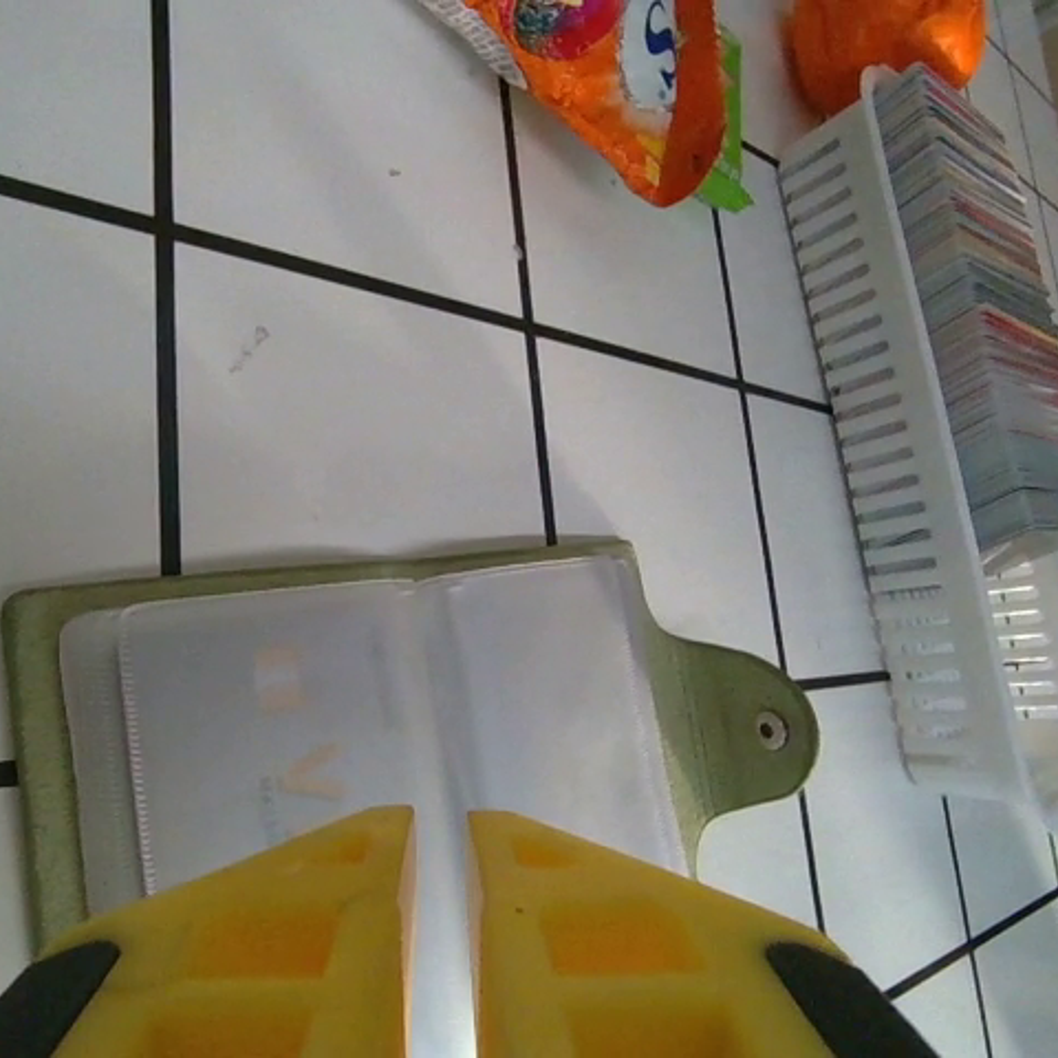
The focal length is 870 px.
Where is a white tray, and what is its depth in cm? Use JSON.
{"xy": [990, 655], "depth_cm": 27.1}
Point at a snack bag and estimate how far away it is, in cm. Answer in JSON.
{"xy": [629, 71], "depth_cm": 22.1}
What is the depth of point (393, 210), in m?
0.207
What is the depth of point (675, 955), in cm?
6.8
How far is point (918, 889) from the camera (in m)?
0.299
